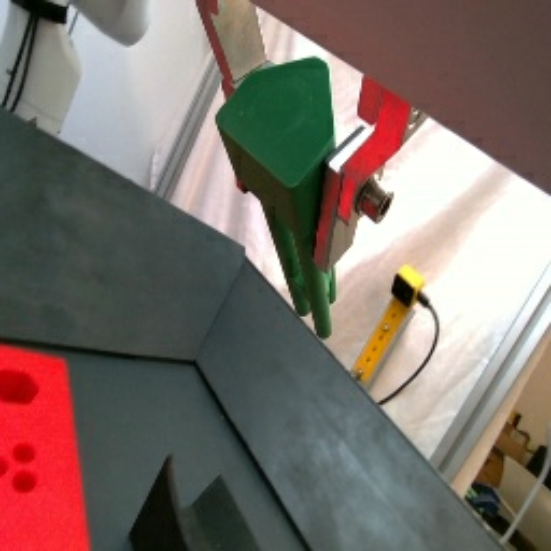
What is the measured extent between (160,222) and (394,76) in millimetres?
547

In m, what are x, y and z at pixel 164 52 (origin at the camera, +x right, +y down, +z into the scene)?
(-0.312, -0.504, 0.998)

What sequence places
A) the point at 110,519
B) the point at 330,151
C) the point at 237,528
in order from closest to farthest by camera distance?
the point at 330,151
the point at 110,519
the point at 237,528

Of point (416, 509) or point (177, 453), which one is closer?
point (177, 453)

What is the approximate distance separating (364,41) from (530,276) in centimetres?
64.1

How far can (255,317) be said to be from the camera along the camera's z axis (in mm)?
663

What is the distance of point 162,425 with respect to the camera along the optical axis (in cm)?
45.1

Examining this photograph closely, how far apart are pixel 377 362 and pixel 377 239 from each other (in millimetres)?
196

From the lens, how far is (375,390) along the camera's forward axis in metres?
0.662

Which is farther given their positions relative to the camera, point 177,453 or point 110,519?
point 177,453

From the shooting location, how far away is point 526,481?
1.937 metres

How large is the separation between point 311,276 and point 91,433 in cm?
32.9

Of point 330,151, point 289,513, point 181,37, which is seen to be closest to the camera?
point 330,151

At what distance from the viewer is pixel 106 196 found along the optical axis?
496 millimetres

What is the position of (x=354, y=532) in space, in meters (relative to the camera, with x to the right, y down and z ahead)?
(0.115, 0.259, 0.453)

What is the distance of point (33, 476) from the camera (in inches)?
9.61

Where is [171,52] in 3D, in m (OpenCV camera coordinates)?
(-0.297, -0.511, 1.012)

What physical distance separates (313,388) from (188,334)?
0.231m

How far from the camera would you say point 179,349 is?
0.582 meters

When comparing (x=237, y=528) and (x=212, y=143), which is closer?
(x=237, y=528)

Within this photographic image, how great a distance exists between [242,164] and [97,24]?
608 millimetres

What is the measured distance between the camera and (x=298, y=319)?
2.175 feet

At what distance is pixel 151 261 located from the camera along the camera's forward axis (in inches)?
21.66
